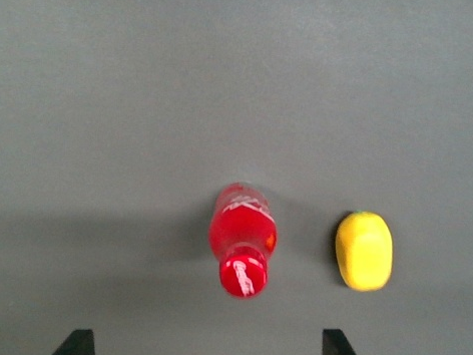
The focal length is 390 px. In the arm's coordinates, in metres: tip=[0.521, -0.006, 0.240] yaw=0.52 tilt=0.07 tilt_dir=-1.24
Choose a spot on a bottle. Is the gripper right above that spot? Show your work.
Bottle: at (242, 236)
Going straight down, the gripper lands at: (217, 248)
Gap right in the picture ≈ 0.017 m
Gap up in the picture ≈ 0.009 m
Picture right, in the arm's axes = (cos(yaw), sin(yaw)) = (cos(0.52), sin(0.52)) = (0.868, 0.497)
Picture up, in the arm's axes = (-sin(yaw), cos(yaw)) = (-0.497, 0.868)
Move = gap right × picture right + gap up × picture up = 0.017 × (0.868, 0.497) + 0.009 × (-0.497, 0.868) = (0.010, 0.016) m
New position = tip + move = (0.521, -0.006) + (0.010, 0.016) = (0.531, 0.010) m
Length of the move = √(0.010² + 0.016²) = 0.019 m
Lined up (within 0.02 m)? 0.019 < 0.02, so yes
